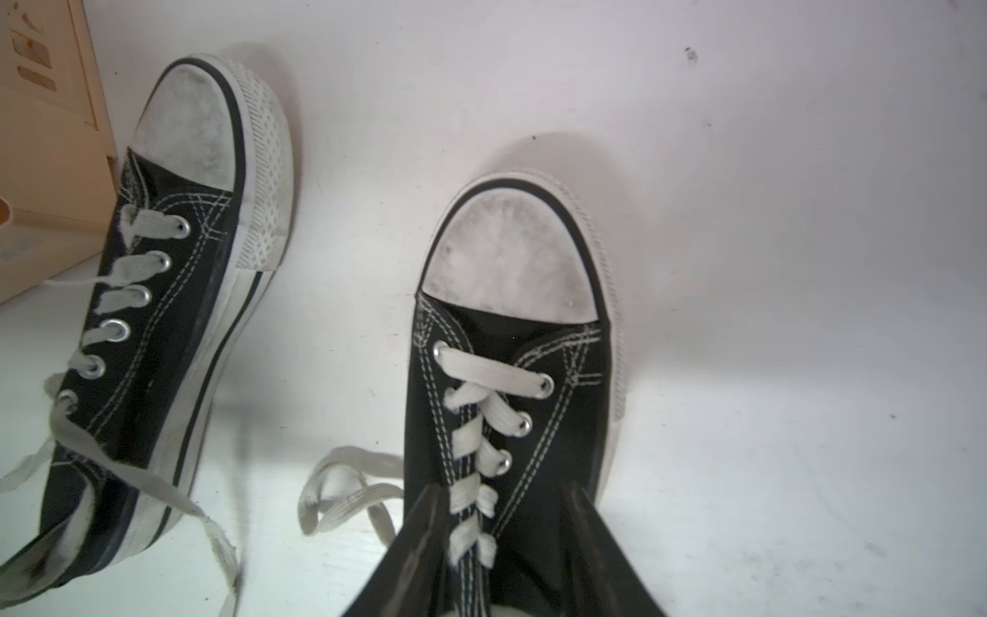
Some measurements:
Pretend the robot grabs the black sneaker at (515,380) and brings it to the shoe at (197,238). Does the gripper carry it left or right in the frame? left
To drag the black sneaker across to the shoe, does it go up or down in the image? up
